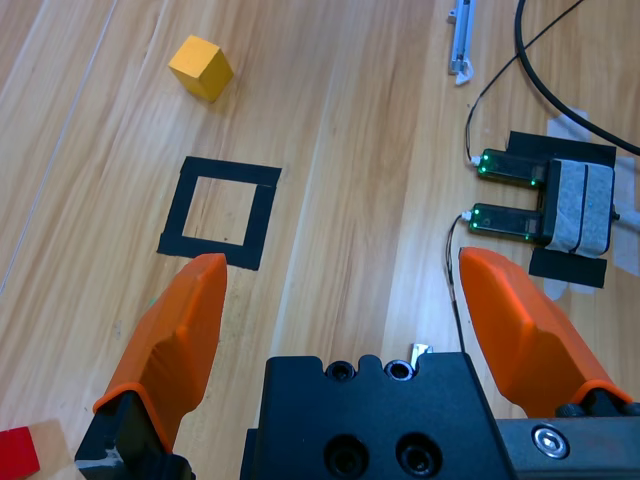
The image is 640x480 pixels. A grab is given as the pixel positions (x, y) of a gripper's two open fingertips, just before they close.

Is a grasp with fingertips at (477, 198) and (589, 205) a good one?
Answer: No

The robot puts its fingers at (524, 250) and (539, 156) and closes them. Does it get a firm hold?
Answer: Yes

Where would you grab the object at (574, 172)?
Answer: [[523, 251], [540, 155]]

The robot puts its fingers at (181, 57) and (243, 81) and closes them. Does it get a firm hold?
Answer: Yes

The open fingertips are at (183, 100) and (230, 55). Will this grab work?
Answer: Yes

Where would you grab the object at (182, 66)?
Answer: [[175, 90], [237, 62]]

